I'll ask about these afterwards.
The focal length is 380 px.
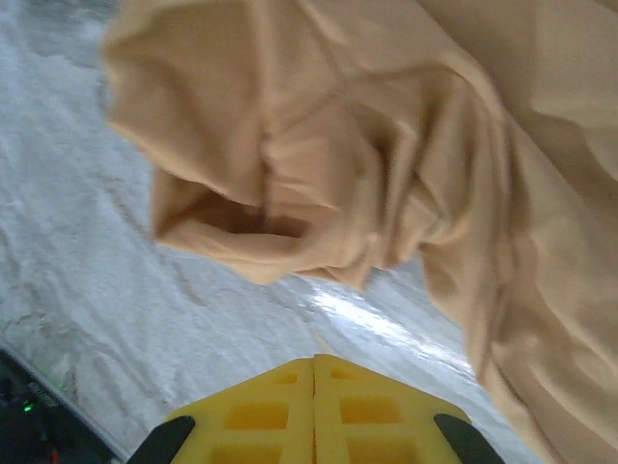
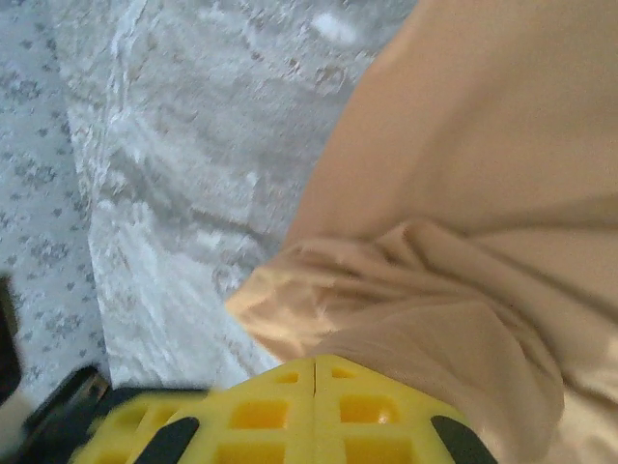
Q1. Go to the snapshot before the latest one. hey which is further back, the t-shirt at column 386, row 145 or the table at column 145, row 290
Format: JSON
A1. {"result": "table"}

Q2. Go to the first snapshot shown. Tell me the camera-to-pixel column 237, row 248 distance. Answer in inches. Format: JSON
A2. {"result_in": 5.0}

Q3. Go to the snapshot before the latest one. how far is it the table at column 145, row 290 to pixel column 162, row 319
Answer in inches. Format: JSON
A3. {"result_in": 0.9}

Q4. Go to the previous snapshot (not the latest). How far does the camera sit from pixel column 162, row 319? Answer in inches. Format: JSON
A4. {"result_in": 10.1}

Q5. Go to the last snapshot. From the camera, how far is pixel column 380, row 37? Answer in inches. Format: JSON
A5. {"result_in": 7.4}

